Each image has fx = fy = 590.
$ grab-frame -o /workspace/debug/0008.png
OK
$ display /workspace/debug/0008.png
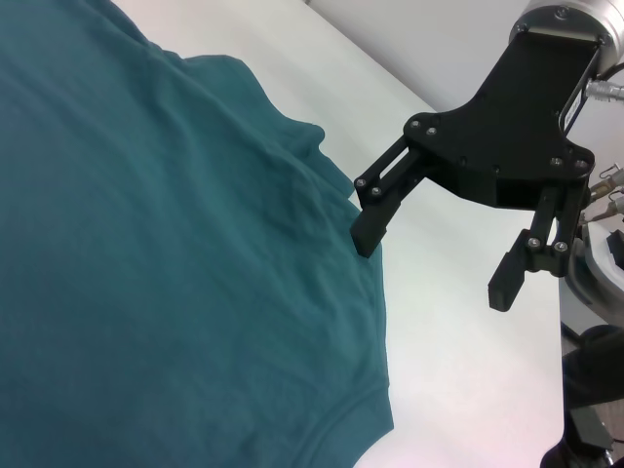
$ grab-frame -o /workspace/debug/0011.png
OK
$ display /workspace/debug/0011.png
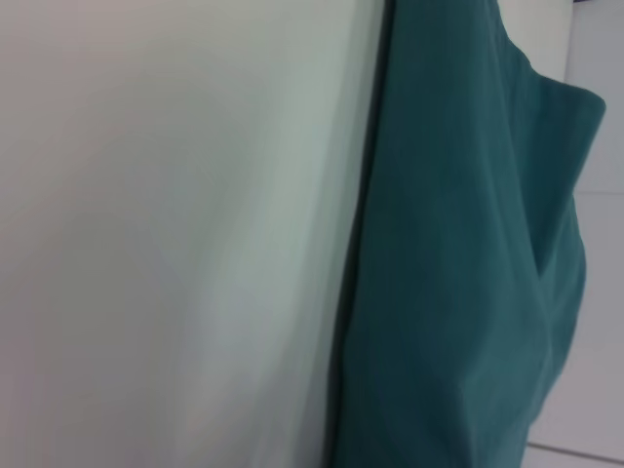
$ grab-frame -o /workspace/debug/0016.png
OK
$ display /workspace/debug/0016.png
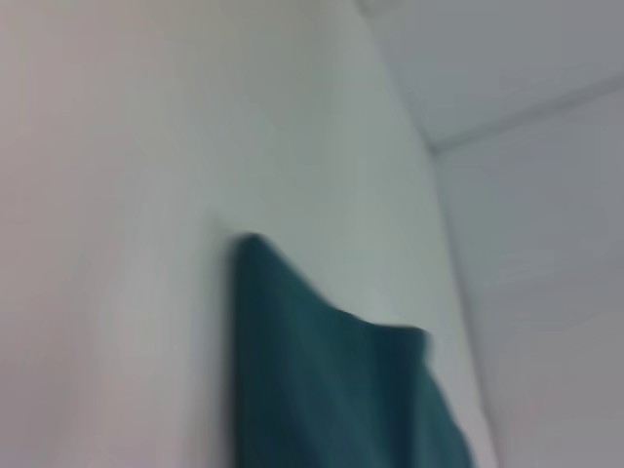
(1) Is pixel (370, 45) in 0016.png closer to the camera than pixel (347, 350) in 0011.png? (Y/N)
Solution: N
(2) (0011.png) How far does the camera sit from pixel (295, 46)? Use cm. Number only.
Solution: 15.9
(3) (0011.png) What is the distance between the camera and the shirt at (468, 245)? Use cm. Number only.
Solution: 19.9
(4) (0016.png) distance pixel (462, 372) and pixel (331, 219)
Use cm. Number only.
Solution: 45.7
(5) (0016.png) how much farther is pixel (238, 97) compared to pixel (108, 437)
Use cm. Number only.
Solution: 22.1
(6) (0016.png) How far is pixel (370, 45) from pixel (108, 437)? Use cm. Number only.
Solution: 92.7
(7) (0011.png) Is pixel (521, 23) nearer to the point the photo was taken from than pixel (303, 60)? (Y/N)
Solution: N
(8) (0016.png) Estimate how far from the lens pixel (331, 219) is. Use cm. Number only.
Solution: 54.9
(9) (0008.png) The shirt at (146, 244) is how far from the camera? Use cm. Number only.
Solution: 33.9
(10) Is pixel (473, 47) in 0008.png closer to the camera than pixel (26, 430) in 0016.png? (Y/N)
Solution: N
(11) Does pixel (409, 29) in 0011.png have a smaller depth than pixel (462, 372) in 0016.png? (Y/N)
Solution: Y
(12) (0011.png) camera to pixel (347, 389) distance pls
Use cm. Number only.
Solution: 20.3
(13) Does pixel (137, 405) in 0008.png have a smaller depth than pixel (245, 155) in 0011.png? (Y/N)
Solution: N
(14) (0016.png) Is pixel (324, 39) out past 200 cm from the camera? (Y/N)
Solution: N
